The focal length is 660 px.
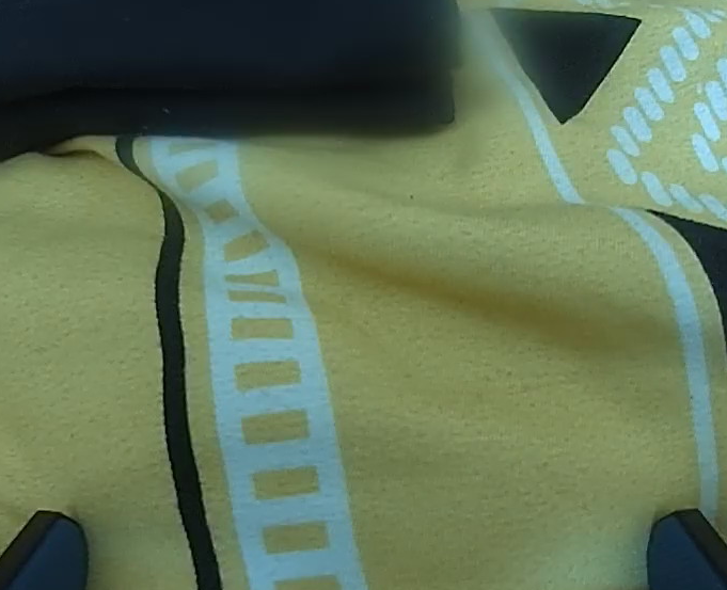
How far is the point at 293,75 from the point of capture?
128 mm

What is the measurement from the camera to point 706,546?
0.08 meters

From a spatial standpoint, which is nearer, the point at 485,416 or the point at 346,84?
the point at 485,416

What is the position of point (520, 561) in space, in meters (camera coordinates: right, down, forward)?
(0.024, 0.041, 0.094)

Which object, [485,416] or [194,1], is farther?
[194,1]

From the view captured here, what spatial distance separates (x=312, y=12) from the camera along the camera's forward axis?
12.9 centimetres

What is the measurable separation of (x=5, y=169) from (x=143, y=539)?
98 mm

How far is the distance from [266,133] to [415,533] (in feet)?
0.28

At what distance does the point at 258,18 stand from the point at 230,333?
6.8cm

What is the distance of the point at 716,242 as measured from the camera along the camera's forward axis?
11.0cm

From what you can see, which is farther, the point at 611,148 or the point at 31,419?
the point at 611,148

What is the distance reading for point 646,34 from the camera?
0.14 metres

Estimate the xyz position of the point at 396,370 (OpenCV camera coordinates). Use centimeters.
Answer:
(0.5, 1.2, 10.8)

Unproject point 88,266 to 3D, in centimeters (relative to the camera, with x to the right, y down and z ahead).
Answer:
(-5.4, -0.6, 12.2)

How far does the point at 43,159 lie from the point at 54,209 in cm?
1.9

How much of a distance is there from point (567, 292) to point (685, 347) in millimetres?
23

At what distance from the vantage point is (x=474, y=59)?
14.8cm

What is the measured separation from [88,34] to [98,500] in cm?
10.1

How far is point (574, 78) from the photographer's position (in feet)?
0.47

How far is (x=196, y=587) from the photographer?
93 millimetres

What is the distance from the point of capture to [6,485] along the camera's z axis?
0.334 ft
